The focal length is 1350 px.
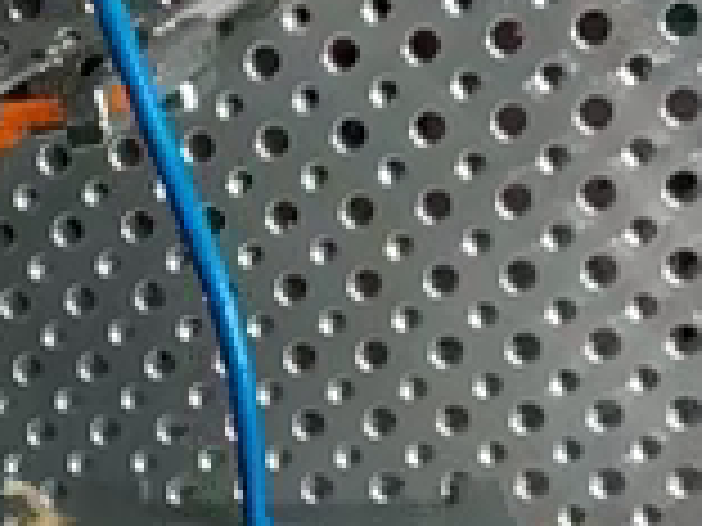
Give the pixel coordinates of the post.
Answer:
(209, 2)

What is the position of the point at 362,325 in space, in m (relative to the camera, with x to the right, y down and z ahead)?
(0.003, 0.017, 0.363)

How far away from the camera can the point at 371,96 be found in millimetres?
344

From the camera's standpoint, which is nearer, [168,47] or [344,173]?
[168,47]

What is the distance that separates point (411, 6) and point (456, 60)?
1.7cm

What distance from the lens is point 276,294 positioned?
0.365 metres

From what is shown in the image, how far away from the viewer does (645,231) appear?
346 mm

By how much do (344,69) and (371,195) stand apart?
0.033 meters

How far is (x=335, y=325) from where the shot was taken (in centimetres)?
36.7

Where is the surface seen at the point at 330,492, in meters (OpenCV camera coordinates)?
(-0.006, 0.065, 0.383)

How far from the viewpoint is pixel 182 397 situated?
378mm

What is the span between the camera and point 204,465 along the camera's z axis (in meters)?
0.386

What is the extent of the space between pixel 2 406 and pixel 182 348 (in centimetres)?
6.1

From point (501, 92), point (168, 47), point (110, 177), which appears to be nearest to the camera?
point (168, 47)

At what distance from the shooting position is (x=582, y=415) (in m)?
0.362

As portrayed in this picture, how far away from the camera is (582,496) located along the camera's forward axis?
369 millimetres

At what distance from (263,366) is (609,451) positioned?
0.096 metres

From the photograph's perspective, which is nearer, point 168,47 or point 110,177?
point 168,47
